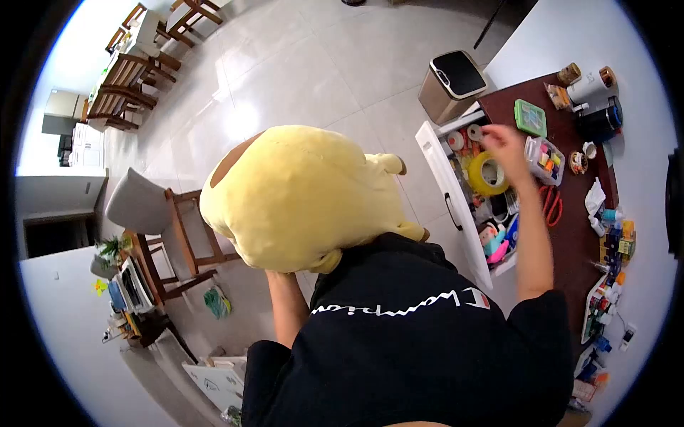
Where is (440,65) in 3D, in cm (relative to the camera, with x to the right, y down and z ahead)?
(42.0, -63.8, 79.8)

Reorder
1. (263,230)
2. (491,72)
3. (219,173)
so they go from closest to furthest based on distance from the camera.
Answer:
(263,230), (219,173), (491,72)

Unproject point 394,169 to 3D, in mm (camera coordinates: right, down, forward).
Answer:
(146, -113, 700)

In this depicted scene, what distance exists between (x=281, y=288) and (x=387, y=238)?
0.845ft

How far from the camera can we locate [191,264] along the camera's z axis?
2.592ft

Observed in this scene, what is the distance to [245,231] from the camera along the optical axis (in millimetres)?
307

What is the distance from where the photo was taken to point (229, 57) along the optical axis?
144.7 centimetres

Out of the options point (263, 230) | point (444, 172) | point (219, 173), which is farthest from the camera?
point (444, 172)

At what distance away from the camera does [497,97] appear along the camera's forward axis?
0.442 m

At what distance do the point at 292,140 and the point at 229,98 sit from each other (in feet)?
5.255

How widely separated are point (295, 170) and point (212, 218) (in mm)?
193

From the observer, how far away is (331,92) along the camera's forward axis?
4.142ft

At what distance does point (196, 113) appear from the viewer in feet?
5.065

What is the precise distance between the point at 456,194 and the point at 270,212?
43.5 centimetres

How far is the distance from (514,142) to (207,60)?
2.551 m

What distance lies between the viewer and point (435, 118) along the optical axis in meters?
1.160

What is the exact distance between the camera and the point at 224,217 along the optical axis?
31.5cm

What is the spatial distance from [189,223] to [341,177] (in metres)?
0.899

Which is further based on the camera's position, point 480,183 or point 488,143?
point 480,183

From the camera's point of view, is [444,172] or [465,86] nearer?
[444,172]

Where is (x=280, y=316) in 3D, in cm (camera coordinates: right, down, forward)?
(-12.7, 20.6, 35.2)

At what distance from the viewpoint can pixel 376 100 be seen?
1.243m

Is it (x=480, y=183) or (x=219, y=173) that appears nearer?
(x=219, y=173)
